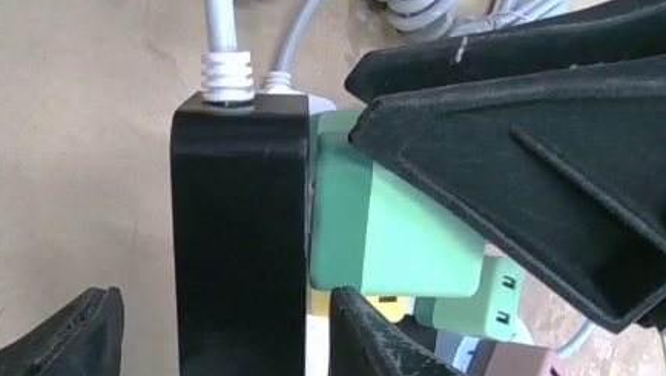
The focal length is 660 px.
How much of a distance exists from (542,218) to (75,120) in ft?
0.603

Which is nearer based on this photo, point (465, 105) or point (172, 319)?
point (465, 105)

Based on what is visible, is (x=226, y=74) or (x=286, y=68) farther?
(x=286, y=68)

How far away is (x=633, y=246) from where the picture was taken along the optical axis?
163 millimetres

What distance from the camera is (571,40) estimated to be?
174 millimetres

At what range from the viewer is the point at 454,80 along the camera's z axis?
17.6cm

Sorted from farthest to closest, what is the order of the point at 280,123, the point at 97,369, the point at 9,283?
the point at 9,283 → the point at 280,123 → the point at 97,369

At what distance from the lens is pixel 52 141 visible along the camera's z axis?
0.250m

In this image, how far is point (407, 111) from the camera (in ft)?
0.500

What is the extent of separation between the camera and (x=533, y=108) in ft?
0.502

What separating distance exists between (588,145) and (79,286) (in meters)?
0.195

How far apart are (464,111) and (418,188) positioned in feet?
0.069

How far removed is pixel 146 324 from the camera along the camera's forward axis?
0.278 m

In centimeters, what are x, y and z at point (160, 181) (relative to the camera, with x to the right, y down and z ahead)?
(-7.7, -0.3, 28.6)

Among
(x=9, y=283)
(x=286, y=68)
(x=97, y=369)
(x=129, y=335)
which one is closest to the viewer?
(x=97, y=369)

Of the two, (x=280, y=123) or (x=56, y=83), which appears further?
(x=56, y=83)

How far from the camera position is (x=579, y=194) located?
0.160 m

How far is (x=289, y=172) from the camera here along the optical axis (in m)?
0.144

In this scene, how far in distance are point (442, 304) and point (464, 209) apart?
19.7 centimetres

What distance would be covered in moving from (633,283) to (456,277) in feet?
0.133

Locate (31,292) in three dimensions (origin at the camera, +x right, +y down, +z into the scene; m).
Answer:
(-0.116, 0.040, 0.242)

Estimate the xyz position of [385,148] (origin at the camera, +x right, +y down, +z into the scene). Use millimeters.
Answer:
(12, -9, 157)

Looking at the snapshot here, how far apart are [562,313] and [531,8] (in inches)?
9.54
